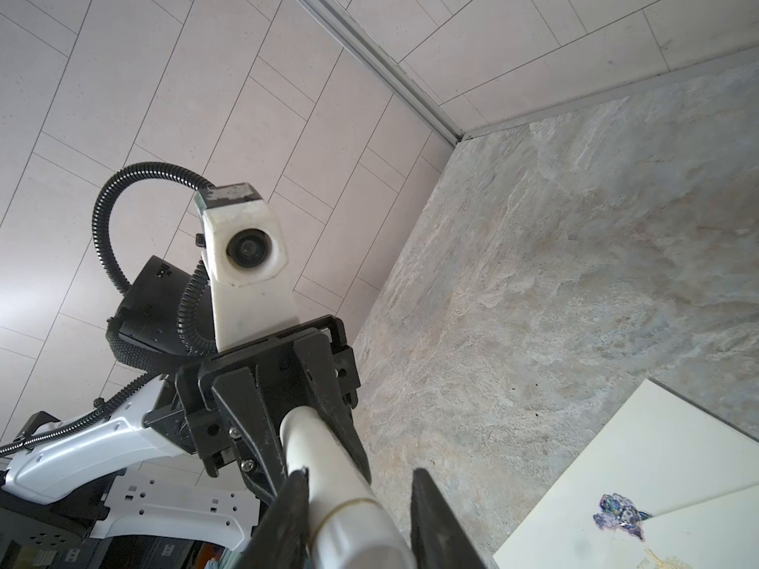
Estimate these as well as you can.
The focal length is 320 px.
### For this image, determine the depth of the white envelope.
It's about 23.6 centimetres away.

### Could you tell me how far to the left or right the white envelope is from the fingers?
For the white envelope: 25.6 centimetres to the right.

